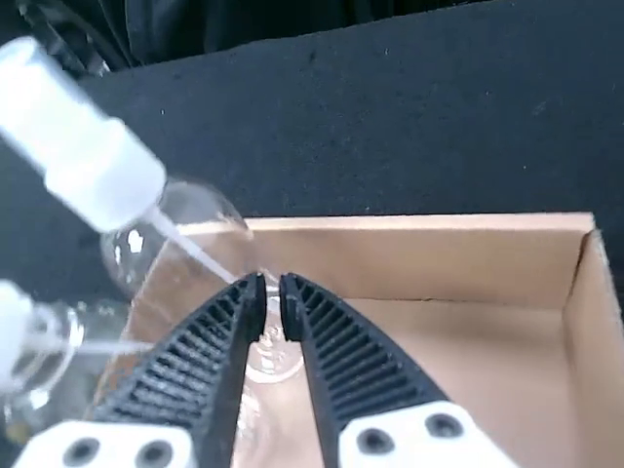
As the crow flies, the surface at x=117, y=136 to the surface at x=134, y=430 is 7.9 cm.
As the crow flies, the surface at x=215, y=169 to the surface at x=408, y=146 is 11.9 cm.
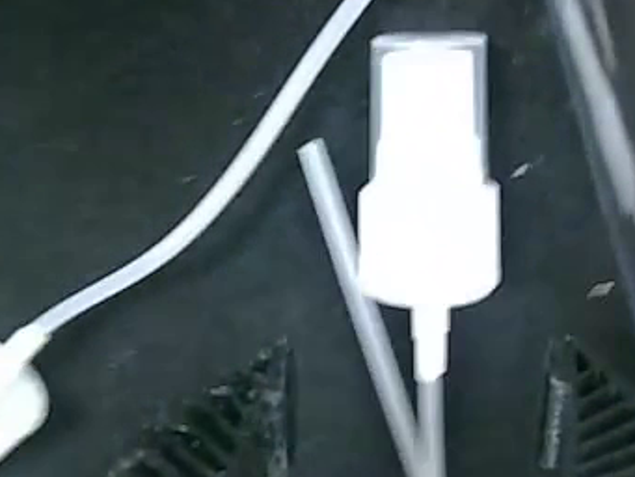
As the crow flies, the surface at x=319, y=371 to the surface at x=215, y=399 is 5.3 cm.
As the crow flies, the surface at x=224, y=243 to the surface at x=261, y=297 is 1.3 cm.
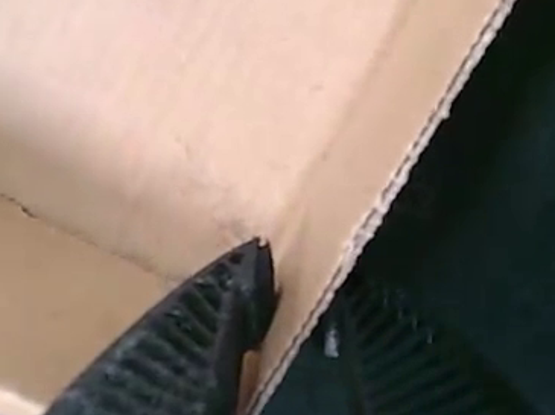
As the crow flies, the surface at x=414, y=383 to the surface at x=282, y=104 is 6.4 cm.
As the crow flies, the surface at x=157, y=323 to the surface at x=154, y=397 is 1.6 cm.
